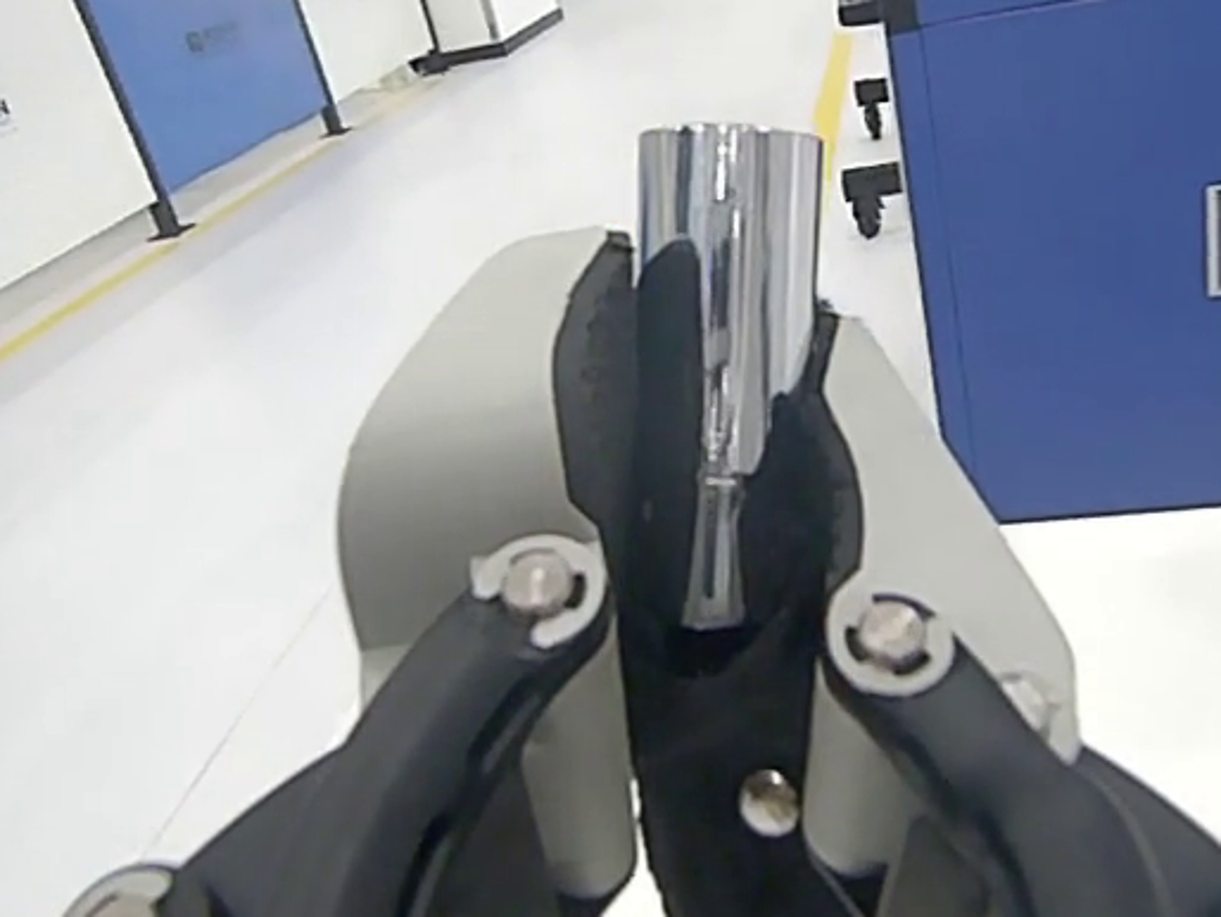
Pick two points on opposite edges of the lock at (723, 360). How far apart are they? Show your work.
Physical span ≈ 5.0 cm
Edge pixels: (713, 626), (732, 125)
Span in the image = sqrt((732 - 713)^2 + (626 - 125)^2) = 501 px
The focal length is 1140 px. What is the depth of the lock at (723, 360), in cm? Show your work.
Depth = focal length * physical span / span in the image = 1140 * 5.0 / 501 = 11.4 cm
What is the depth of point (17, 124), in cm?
354.4
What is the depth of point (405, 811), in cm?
7.1
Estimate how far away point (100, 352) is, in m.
3.163
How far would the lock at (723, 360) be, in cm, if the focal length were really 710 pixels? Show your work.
Depth = focal length * physical span / span in the image = 710 * 5.0 / 501 = 7.1 cm
